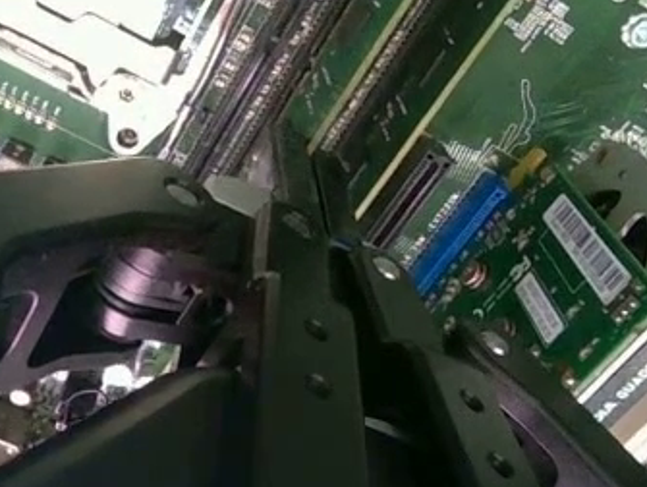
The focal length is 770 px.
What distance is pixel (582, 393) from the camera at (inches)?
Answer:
5.8 inches
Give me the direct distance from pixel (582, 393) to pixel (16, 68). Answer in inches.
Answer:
5.6 inches
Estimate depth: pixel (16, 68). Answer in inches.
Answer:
6.9 inches
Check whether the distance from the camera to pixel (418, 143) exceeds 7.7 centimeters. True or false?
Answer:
true
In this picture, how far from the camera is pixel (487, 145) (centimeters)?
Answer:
19.6 centimeters
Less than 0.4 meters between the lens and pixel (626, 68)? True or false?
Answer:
true
